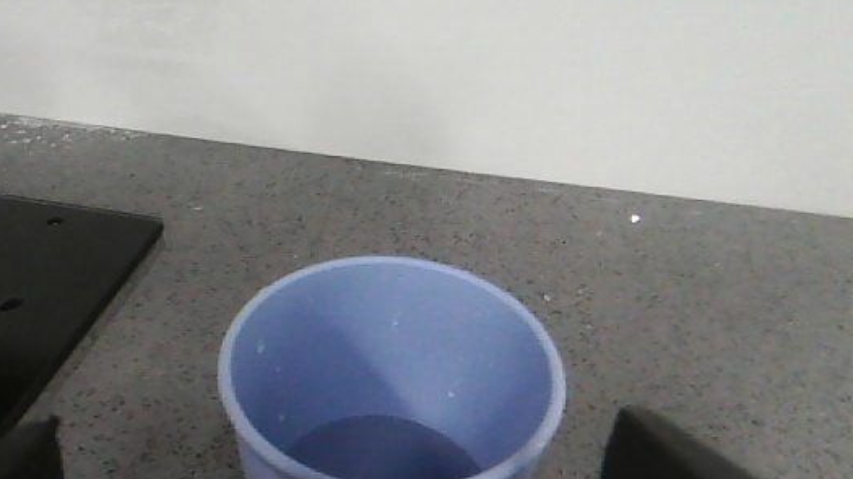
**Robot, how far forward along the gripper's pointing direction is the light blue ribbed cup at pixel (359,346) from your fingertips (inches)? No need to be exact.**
Something like 4 inches.

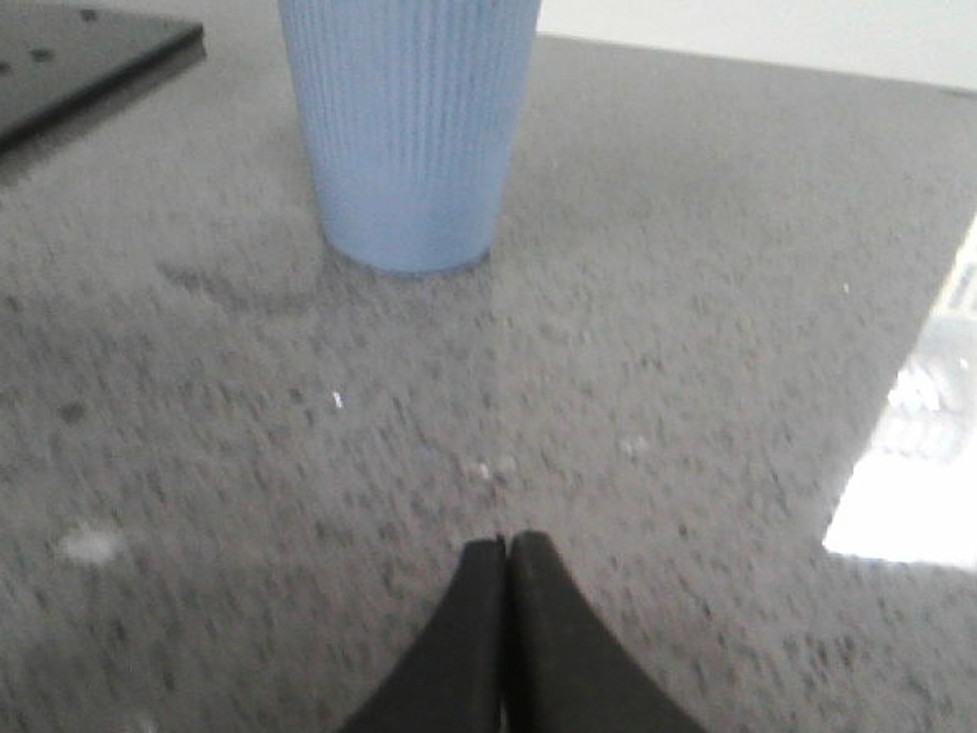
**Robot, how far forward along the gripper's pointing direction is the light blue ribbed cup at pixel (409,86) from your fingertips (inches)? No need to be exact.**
Something like 5 inches.

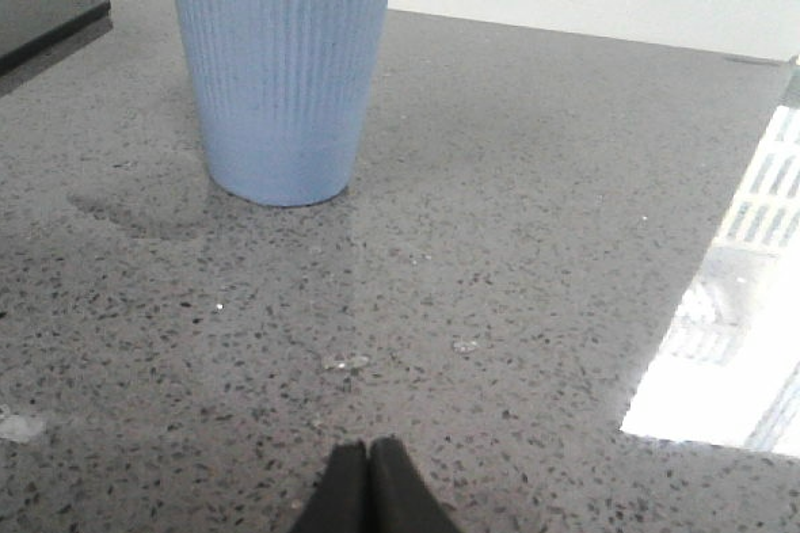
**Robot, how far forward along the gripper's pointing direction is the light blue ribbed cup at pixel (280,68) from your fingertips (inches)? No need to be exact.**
Something like 5 inches.

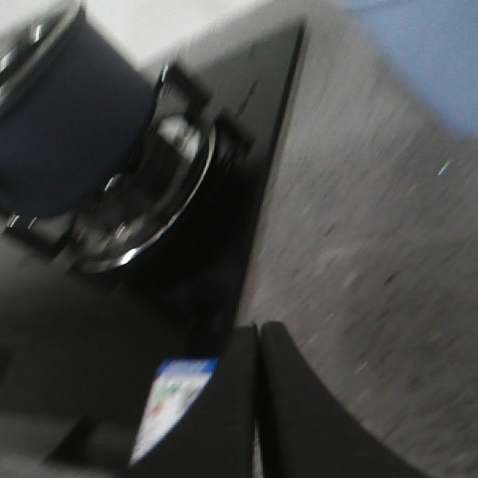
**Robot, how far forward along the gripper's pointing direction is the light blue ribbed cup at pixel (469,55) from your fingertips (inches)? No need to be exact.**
Something like 5 inches.

